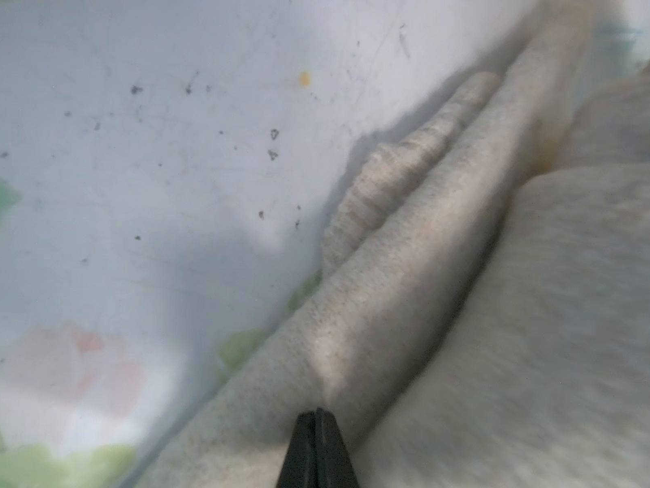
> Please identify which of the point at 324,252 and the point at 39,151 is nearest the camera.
the point at 39,151
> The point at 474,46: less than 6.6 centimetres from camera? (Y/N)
N
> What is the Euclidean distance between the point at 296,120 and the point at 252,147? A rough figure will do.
2 centimetres
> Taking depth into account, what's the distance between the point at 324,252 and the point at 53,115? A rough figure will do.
9 centimetres
